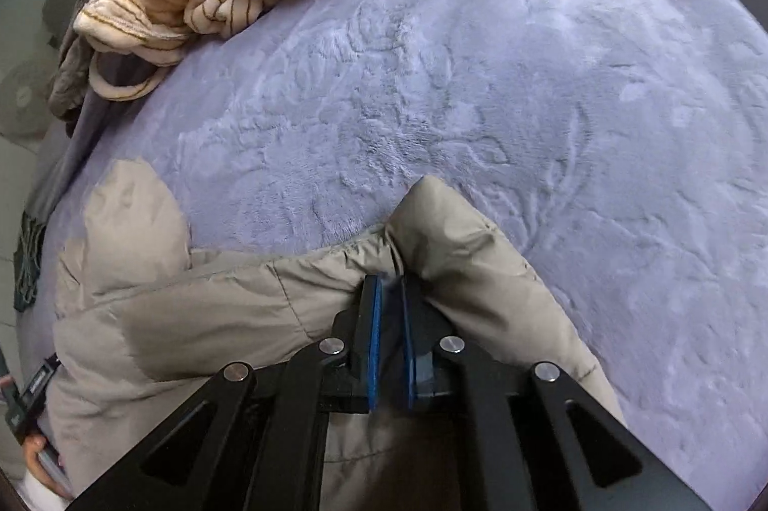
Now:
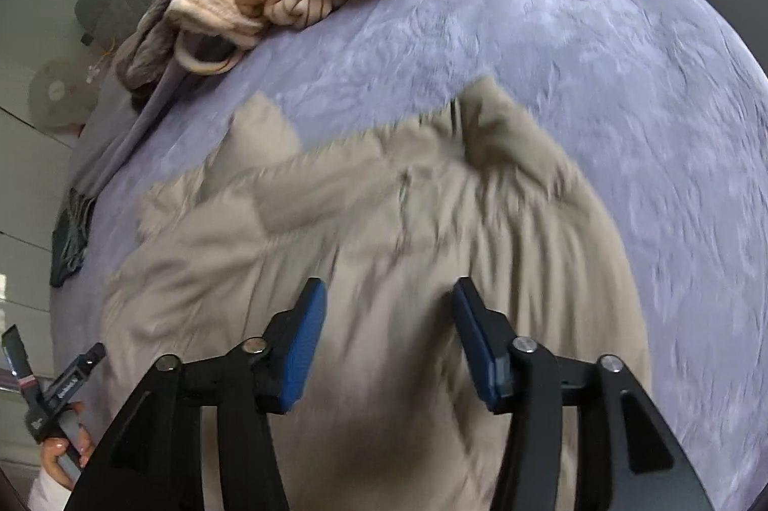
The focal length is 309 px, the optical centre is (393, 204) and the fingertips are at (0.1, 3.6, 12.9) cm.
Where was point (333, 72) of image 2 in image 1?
[238, 107]
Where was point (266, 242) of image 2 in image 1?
[150, 381]
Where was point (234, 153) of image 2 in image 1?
[94, 258]
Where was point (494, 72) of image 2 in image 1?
[474, 121]
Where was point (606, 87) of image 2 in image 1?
[661, 151]
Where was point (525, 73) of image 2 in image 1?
[528, 120]
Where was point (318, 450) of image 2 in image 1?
out of view
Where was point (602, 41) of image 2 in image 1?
[650, 65]
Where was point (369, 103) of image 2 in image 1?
[276, 164]
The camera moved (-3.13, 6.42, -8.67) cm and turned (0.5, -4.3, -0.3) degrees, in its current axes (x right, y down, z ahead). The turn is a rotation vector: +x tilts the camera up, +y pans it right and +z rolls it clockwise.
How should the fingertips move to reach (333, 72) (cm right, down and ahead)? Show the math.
Same point in image 1: (238, 107)
Lens distortion: too large to triangulate
Depth ~ 28.2 cm
Right of the camera ~ -5.9 cm
Down from the camera ~ -13.1 cm
Offset = (right, down, depth) - fingertips = (-5.9, -13.1, 28.2) - (0.1, 3.6, 12.9) = (-6.0, -16.7, 15.3) cm
Between the fingers? no
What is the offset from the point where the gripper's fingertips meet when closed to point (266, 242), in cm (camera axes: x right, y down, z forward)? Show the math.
Same point in image 1: (150, 381)
Lens distortion: too large to triangulate
Depth ~ 17.9 cm
Right of the camera ~ -7.9 cm
Down from the camera ~ 2.3 cm
Offset = (right, down, depth) - fingertips = (-7.9, 2.3, 17.9) - (0.1, 3.6, 12.9) = (-8.0, -1.3, 5.0) cm
Between the fingers? no
